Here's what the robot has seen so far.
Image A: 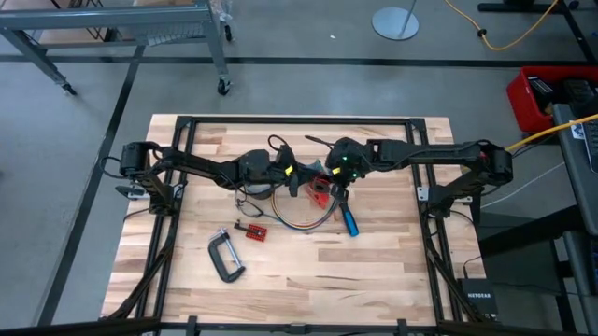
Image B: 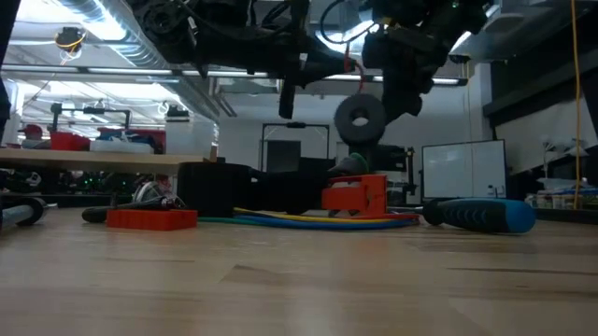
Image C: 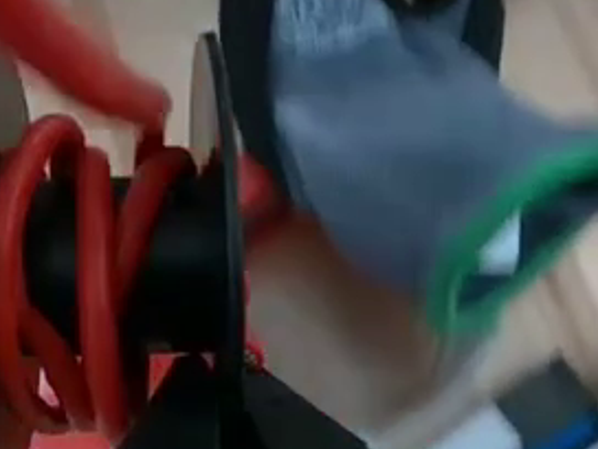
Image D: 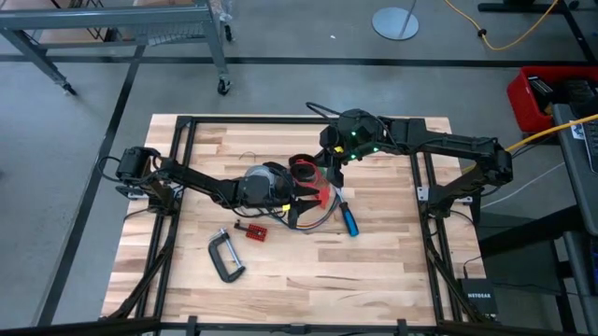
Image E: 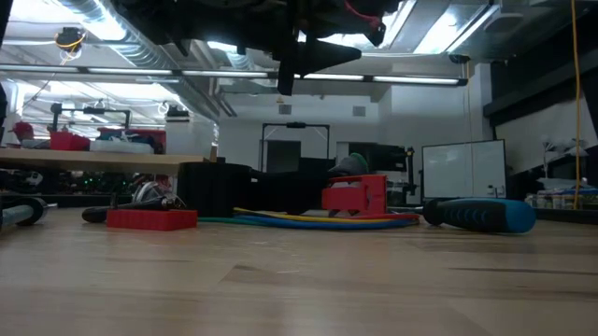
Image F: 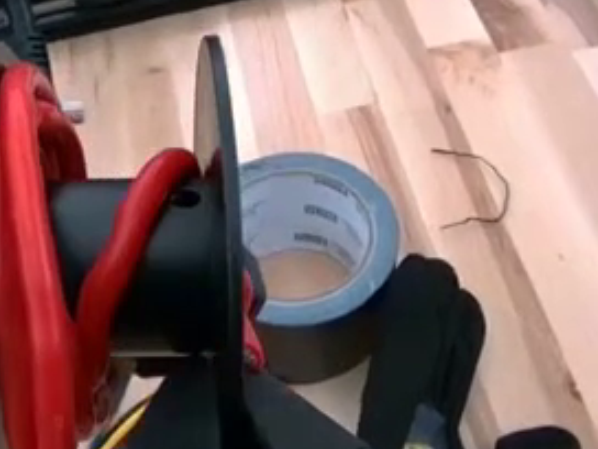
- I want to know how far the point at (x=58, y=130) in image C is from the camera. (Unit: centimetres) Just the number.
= 11.3
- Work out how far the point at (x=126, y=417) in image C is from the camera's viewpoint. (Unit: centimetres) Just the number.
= 10.3
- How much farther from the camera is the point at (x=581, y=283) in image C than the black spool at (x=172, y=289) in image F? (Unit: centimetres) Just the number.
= 14.1
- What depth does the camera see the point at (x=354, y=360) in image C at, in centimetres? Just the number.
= 23.9
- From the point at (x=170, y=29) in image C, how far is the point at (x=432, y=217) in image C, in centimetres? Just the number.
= 15.1
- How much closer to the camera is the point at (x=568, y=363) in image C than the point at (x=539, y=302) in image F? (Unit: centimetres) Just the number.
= 20.6
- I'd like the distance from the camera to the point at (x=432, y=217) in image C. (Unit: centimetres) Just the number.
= 15.6
